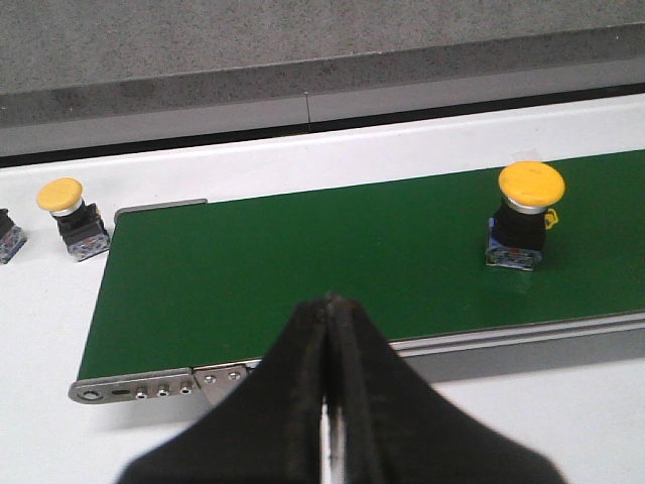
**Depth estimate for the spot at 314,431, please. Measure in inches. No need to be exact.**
I'd estimate 3 in.

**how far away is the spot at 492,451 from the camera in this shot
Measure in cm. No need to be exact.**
Estimated at 6 cm.

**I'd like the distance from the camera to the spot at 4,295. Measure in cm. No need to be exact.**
Roughly 45 cm from the viewpoint.

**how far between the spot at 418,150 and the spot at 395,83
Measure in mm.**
Looks like 78 mm.

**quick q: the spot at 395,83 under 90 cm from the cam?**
Yes.

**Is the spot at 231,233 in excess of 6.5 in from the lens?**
Yes.

